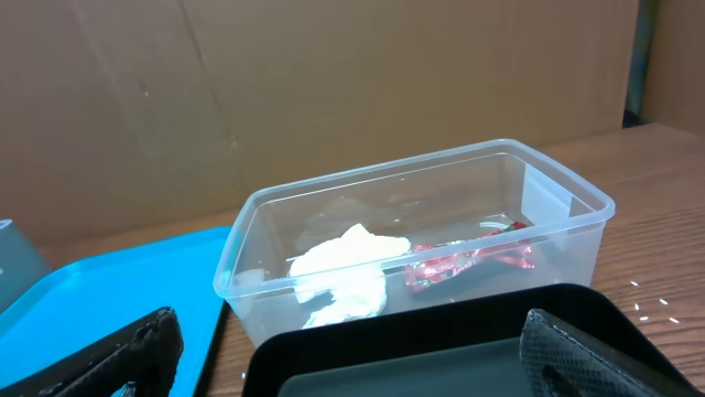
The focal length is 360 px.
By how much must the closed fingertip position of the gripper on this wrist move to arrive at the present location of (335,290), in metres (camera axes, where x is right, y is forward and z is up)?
(-0.011, 0.197, -0.041)

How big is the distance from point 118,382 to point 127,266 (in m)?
0.55

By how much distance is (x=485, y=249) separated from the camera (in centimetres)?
26.9

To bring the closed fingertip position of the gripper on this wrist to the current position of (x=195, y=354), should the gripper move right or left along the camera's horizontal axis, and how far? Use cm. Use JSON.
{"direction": "left", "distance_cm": 14.8}

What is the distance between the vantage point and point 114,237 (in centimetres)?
64.0

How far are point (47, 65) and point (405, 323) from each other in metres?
0.62

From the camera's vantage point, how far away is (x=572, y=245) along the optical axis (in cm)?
27.6

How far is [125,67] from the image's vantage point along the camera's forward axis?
53.1 cm

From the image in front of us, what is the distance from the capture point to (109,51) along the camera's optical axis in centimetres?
51.9

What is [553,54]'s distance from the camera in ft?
1.82

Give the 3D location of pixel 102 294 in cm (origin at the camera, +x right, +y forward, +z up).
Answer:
(-32.8, 47.1, -13.0)

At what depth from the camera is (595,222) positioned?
0.25 metres

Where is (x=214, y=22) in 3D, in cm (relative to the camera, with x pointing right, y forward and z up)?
(-19.4, 51.0, 25.0)

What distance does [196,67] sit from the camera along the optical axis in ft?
1.76

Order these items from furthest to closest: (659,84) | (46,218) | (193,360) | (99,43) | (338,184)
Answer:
(46,218) > (659,84) > (99,43) > (338,184) > (193,360)

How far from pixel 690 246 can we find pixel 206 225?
631mm

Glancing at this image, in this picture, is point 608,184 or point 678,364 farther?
point 608,184

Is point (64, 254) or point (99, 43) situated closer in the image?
point (99, 43)

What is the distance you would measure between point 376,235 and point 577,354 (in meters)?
0.39

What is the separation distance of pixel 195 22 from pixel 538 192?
50.2 cm

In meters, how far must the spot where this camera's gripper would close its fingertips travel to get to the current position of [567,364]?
0.05

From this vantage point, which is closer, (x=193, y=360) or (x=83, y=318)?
(x=193, y=360)

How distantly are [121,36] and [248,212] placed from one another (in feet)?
1.16

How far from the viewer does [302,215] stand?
0.44m

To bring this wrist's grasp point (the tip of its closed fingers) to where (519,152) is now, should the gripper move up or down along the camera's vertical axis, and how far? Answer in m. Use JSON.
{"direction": "up", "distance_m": 0.083}

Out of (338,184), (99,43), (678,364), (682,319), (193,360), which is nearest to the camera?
(678,364)

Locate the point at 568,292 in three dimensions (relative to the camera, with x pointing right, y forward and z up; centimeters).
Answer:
(16.7, 27.0, -7.3)
